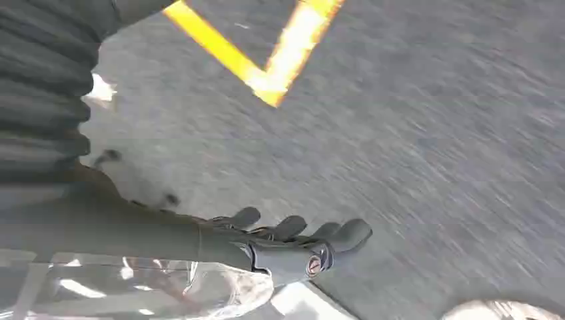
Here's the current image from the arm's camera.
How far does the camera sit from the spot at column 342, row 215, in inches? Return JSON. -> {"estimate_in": 26.6}
